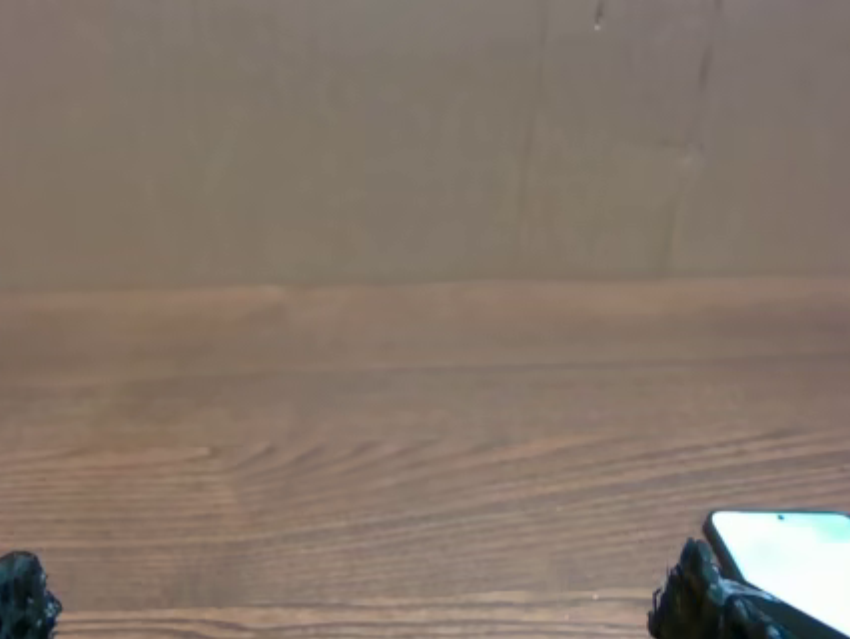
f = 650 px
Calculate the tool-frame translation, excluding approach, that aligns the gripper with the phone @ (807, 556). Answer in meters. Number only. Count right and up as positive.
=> [0.212, -0.148]
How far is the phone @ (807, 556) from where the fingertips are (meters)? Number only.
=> 0.308
